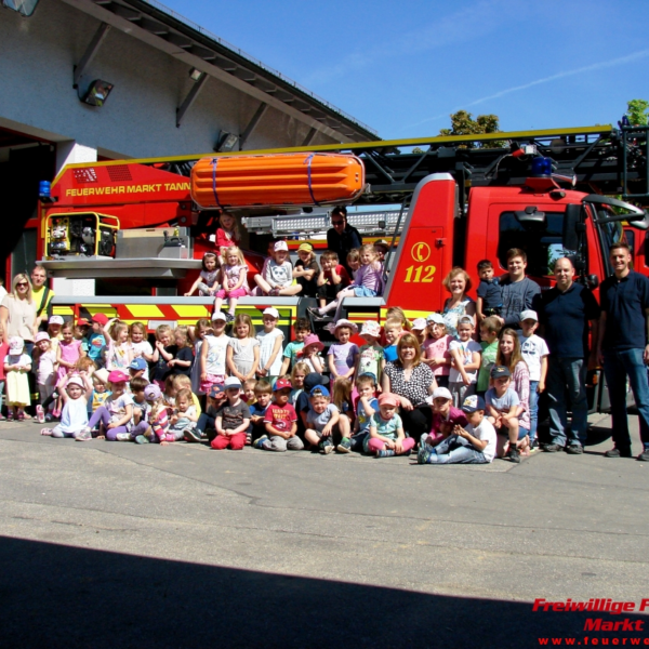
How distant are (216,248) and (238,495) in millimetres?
5408

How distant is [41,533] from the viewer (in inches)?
206

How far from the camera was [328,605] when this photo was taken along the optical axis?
13.0 ft

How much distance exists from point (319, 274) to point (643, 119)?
60.5 feet

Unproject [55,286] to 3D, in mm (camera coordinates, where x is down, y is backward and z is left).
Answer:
(-625, -13125, 4373)

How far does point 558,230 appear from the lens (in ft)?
30.5

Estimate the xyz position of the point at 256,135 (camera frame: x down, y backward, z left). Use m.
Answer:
(-5.79, -24.75, 2.07)

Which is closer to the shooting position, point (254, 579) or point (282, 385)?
point (254, 579)

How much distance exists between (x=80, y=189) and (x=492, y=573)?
996 cm

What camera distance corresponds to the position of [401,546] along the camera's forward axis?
4.99m

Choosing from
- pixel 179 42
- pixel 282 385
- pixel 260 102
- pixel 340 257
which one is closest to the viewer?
pixel 282 385

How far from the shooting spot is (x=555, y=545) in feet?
16.6

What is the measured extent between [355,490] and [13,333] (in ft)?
21.0

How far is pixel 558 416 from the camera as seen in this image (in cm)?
860

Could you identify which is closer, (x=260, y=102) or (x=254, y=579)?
(x=254, y=579)

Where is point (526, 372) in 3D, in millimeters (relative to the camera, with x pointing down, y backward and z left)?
(498, -8344, -2086)

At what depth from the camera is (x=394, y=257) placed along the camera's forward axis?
9891 mm

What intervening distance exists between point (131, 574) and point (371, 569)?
4.34ft

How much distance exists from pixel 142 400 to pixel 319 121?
59.4 ft

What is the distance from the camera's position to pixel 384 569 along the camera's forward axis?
4.52 meters

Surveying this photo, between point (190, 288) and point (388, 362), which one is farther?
point (190, 288)

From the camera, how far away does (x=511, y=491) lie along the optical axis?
662cm

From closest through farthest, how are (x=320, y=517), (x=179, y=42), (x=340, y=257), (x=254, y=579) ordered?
(x=254, y=579)
(x=320, y=517)
(x=340, y=257)
(x=179, y=42)
